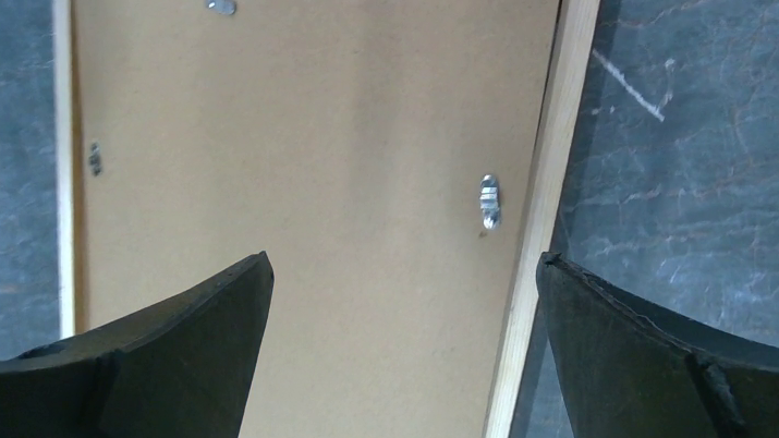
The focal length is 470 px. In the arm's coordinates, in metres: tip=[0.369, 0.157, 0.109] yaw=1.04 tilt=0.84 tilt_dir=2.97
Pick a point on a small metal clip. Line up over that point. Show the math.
Small metal clip: at (489, 198)
Spot straight below the gripper: (470, 226)
Error right in the picture ≈ 0.010 m
Error up in the picture ≈ 0.014 m
Picture right, in the arm's axes = (cos(yaw), sin(yaw)) = (cos(1.04), sin(1.04)) = (0.506, 0.862)
Picture up, in the arm's axes = (-sin(yaw), cos(yaw)) = (-0.862, 0.506)
Move = error right × picture right + error up × picture up = 0.010 × (0.506, 0.862) + 0.014 × (-0.862, 0.506) = (-0.007, 0.016) m
New position = tip + move = (0.369, 0.157) + (-0.007, 0.016) = (0.362, 0.173) m
Distance to move = √((-0.007)² + 0.016²) = 0.017 m
Lined up before the move (within 0.02 m)? 0.017 < 0.02, so yes
